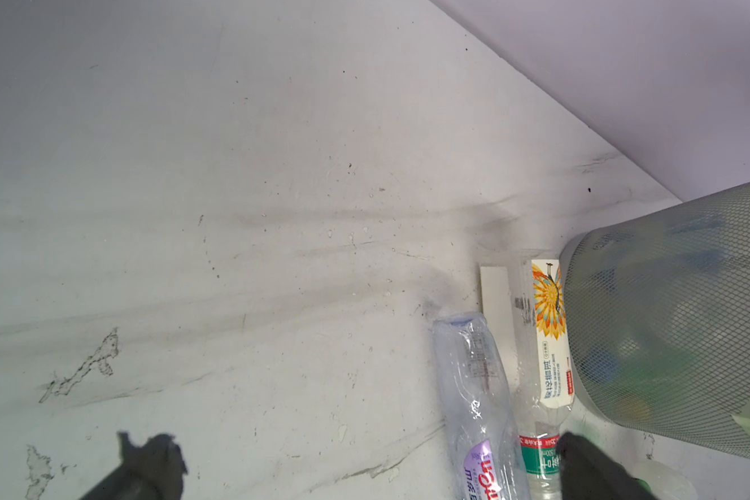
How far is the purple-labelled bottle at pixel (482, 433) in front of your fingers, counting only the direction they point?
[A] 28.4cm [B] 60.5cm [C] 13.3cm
[C] 13.3cm
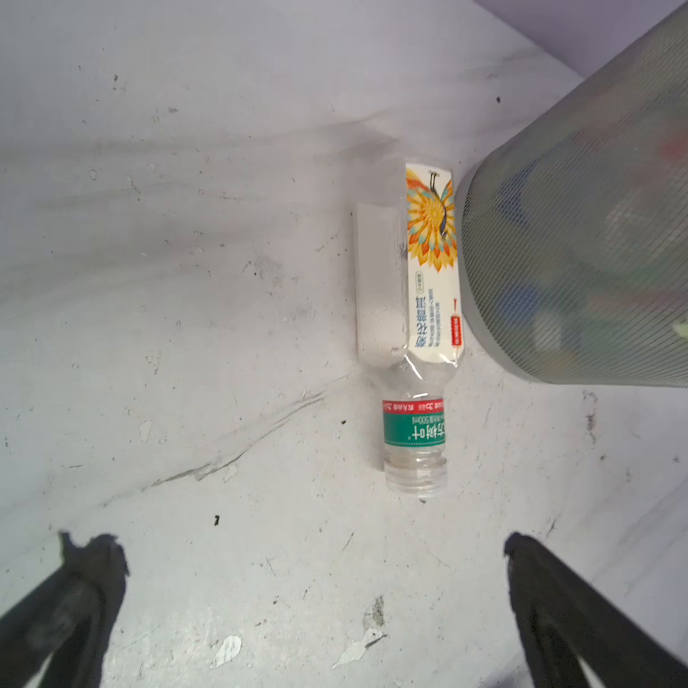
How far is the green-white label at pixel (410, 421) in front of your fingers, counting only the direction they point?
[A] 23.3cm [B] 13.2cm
[B] 13.2cm
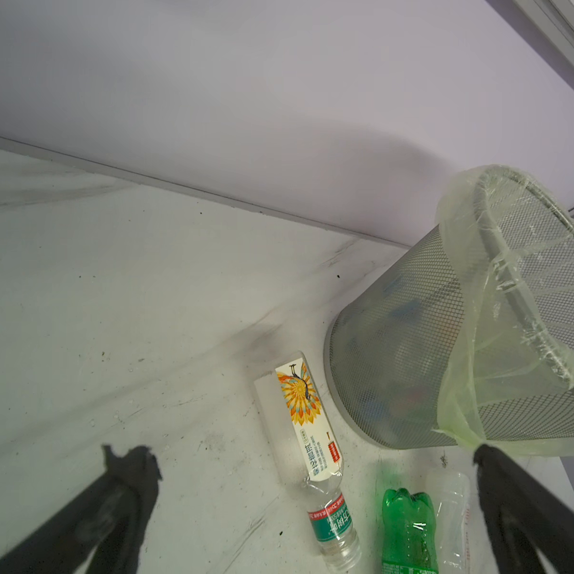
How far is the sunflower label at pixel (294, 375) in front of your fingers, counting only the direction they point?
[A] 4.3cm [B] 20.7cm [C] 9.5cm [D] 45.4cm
[B] 20.7cm
